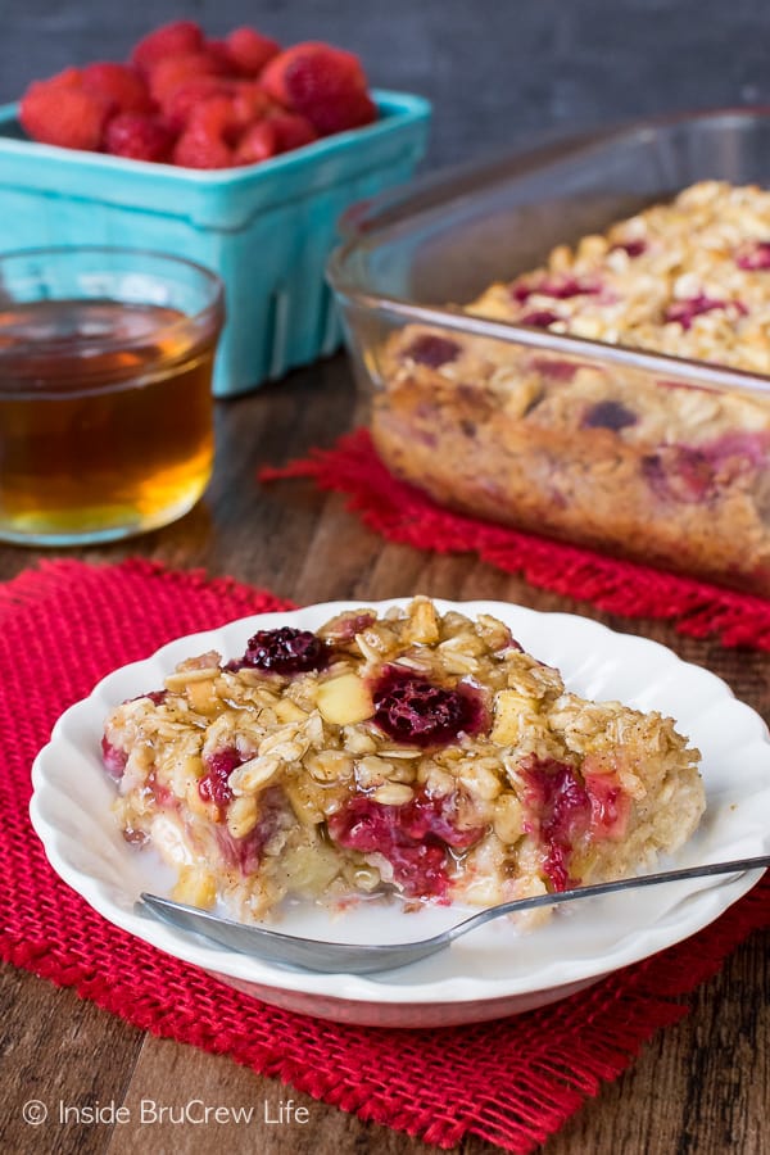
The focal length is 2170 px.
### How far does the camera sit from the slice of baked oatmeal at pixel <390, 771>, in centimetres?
around 36 centimetres

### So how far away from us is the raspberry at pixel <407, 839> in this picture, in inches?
around 14 inches

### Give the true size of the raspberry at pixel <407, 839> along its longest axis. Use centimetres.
around 2 centimetres

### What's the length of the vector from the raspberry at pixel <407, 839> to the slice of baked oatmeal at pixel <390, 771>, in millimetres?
around 12 millimetres

